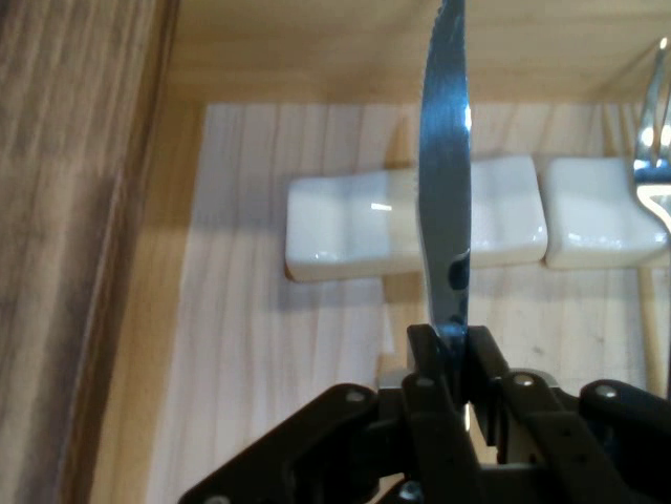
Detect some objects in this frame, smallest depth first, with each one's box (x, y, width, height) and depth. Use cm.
- white ceramic cutlery rest: [540, 158, 129, 111]; 24.7 cm
- white ceramic cutlery rest: [286, 155, 261, 126]; 26.2 cm
- wooden tray: [0, 0, 671, 503]; 28.2 cm

